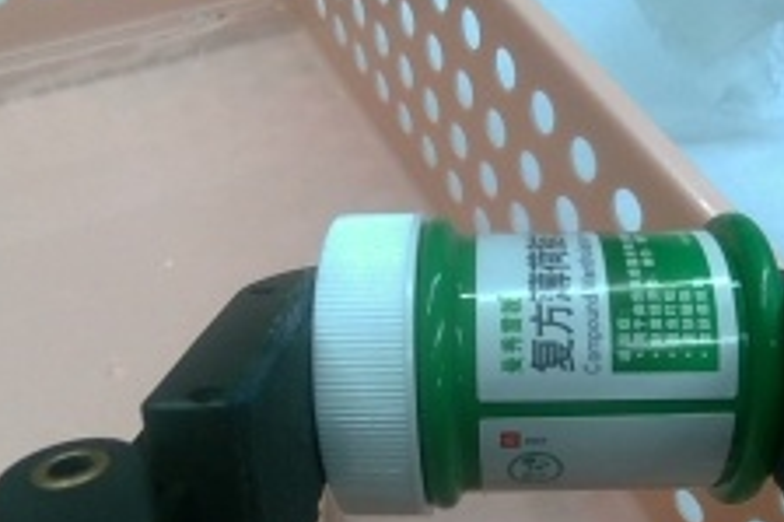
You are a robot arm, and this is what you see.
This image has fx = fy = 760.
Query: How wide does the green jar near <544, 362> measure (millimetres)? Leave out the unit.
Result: 31
